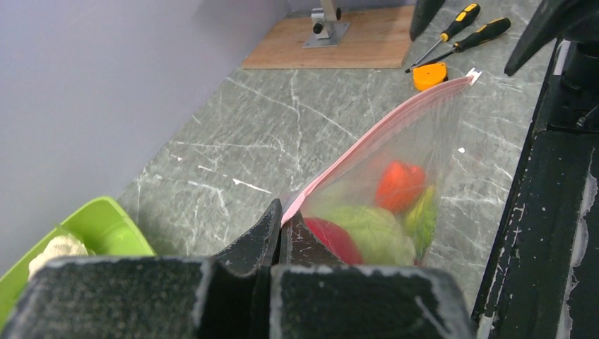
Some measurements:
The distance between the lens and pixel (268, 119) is 0.667 m.
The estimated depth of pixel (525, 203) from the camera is 0.375 m.
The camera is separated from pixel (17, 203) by 0.557 m.
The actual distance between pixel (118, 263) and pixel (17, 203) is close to 0.724 m.
